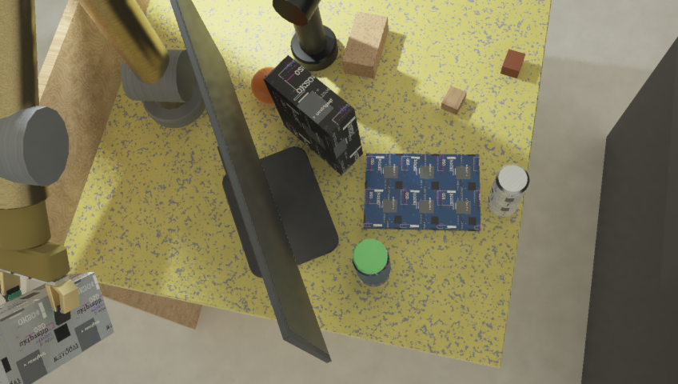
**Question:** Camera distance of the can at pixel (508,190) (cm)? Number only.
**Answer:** 102.1

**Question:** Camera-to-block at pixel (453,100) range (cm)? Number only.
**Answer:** 120.2

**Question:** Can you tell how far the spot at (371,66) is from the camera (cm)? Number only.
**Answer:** 121.6

